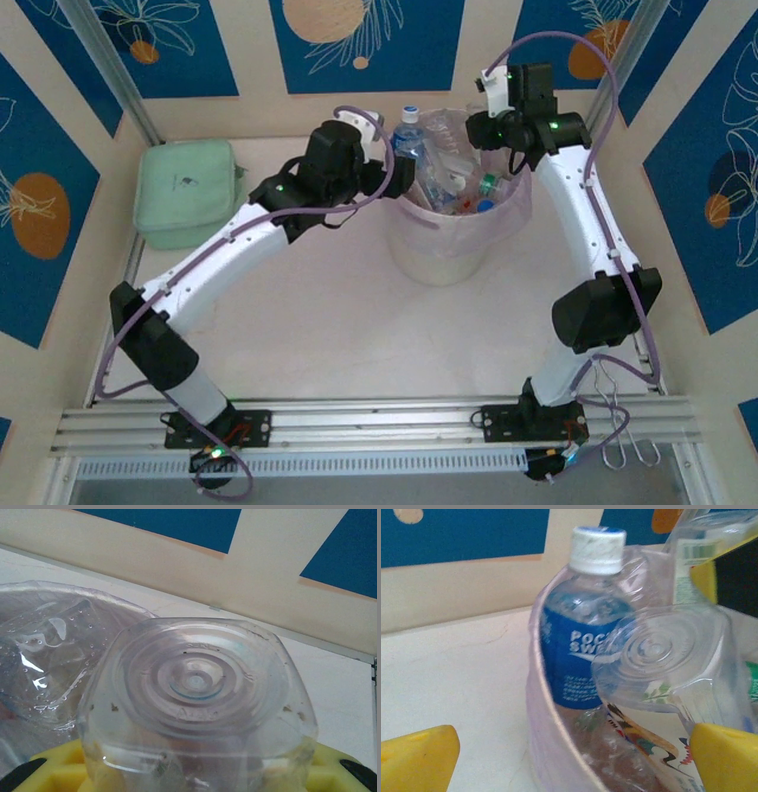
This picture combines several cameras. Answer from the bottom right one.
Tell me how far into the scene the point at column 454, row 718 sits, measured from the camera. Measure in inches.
Approx. 15.2 inches
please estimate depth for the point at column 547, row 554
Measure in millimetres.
Approx. 507 millimetres
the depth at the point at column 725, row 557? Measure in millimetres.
Approx. 168 millimetres
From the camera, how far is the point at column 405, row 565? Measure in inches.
Approx. 15.4 inches
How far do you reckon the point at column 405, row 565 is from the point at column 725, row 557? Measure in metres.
Approx. 0.458 metres
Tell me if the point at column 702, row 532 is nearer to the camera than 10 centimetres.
No
